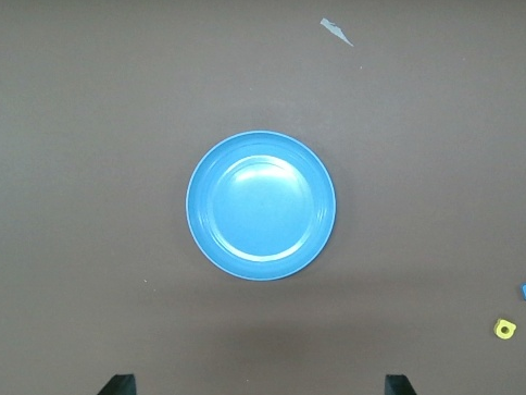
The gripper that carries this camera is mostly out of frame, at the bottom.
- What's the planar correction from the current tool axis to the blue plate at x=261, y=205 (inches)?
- left by 1.1 inches, up by 2.1 inches
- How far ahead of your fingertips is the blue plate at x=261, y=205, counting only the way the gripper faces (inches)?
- 16.4 inches
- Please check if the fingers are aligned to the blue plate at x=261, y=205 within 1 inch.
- nope
